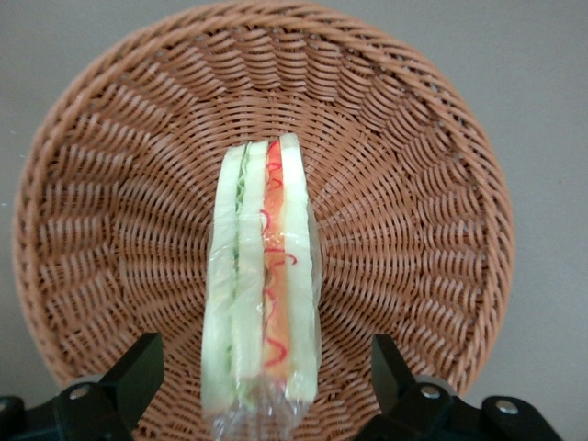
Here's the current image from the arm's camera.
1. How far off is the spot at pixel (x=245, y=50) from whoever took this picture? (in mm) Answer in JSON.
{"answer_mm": 204}
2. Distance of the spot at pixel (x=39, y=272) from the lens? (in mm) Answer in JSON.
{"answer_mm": 215}
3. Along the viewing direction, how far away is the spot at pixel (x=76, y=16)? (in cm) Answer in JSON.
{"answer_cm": 24.1}
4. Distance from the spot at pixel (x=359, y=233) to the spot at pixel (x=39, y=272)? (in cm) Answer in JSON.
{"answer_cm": 20.3}
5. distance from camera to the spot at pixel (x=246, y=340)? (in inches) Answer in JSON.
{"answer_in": 5.7}
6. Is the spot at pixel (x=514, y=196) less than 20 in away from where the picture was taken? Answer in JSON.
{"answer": true}
